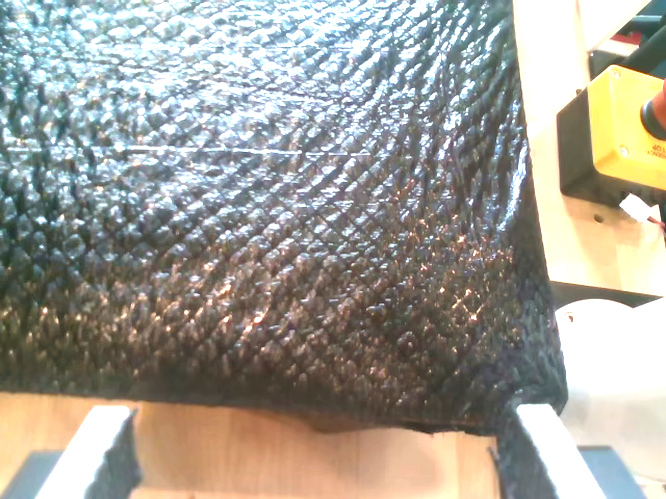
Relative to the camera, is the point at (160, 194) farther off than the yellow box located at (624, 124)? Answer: no
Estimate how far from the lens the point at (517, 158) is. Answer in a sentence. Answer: As far as I can tell, the point at (517, 158) is 0.332 m from the camera.
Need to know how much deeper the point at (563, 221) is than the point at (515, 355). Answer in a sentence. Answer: Relative to the point at (515, 355), the point at (563, 221) is further back by 0.157 m.
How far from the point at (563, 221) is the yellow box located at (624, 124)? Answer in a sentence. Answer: Measured in 3D, the distance from the yellow box located at (624, 124) to the point at (563, 221) is 0.072 m.
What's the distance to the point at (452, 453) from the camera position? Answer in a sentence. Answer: In camera coordinates, the point at (452, 453) has a depth of 0.354 m.
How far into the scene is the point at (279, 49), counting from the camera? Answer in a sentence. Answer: Relative to the camera, the point at (279, 49) sits at a depth of 0.306 m.
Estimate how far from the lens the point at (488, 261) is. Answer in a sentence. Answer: From the lens, the point at (488, 261) is about 0.288 m away.
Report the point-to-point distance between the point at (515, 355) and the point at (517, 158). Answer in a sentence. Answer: The straight-line distance between the point at (515, 355) and the point at (517, 158) is 0.111 m.
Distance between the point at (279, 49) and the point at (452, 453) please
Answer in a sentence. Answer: Measured in 3D, the distance from the point at (279, 49) to the point at (452, 453) is 0.233 m.
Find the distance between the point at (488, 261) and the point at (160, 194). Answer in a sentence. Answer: Taking depth into account, the point at (488, 261) and the point at (160, 194) are 0.145 m apart.
